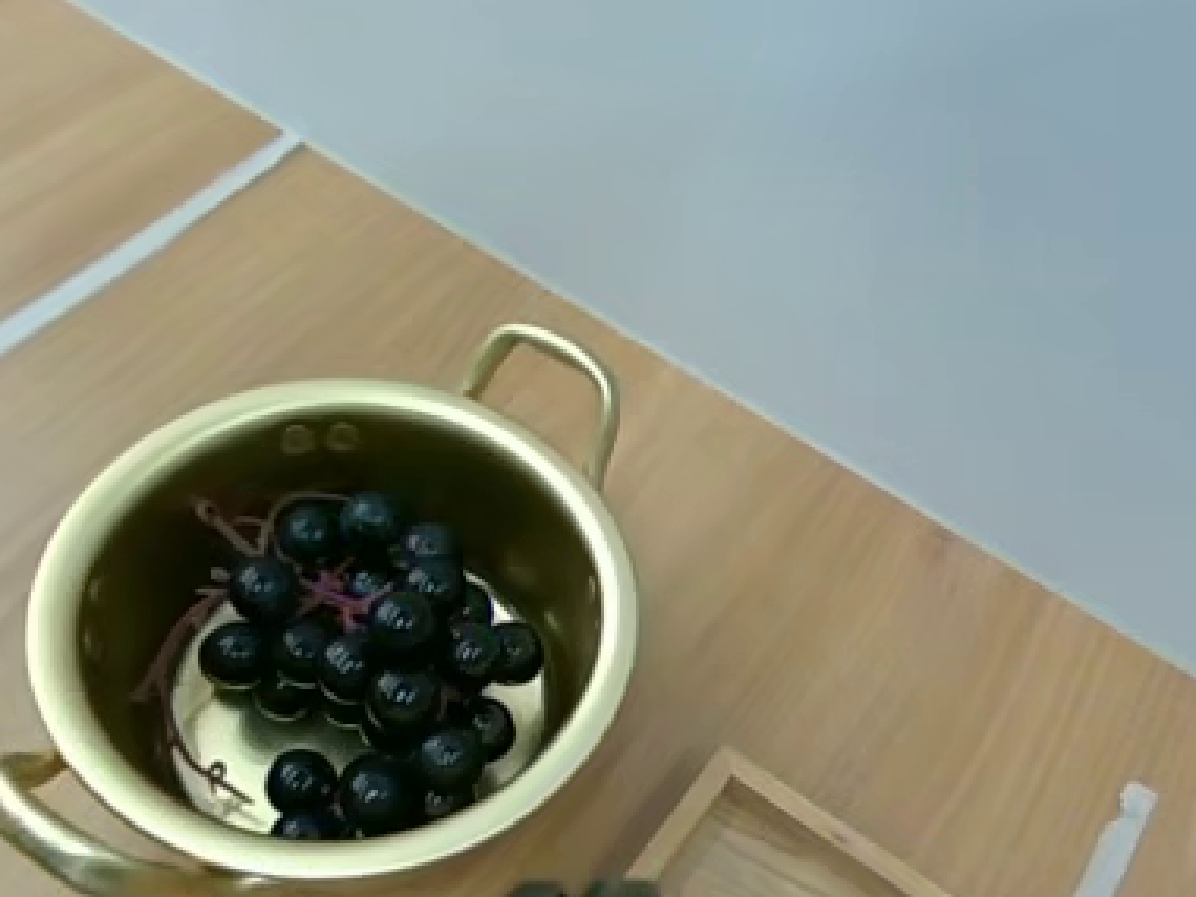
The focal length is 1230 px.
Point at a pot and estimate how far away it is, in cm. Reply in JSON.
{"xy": [130, 552], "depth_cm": 35.0}
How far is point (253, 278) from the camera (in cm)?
49.5
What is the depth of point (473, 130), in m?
0.479
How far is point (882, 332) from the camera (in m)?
0.435
